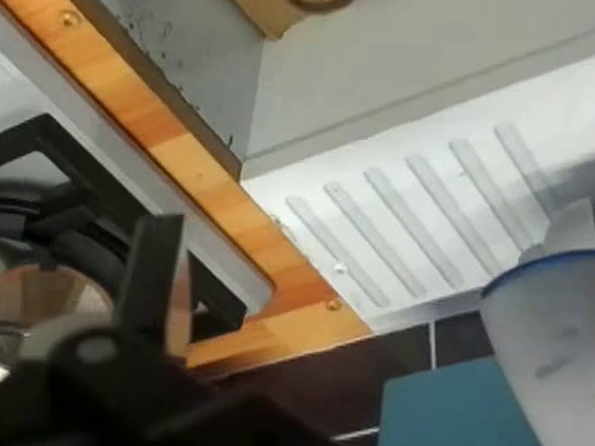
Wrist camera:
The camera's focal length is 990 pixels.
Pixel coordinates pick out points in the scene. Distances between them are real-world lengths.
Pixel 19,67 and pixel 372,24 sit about 15.6 centimeters from each other.
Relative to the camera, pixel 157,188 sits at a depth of 39.4 centimeters.
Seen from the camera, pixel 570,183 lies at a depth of 38.4 centimeters.
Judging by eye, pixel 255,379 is 50.4 centimeters from the camera.
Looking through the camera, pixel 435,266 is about 43.2 centimeters away.
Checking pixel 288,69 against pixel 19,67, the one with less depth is pixel 19,67.
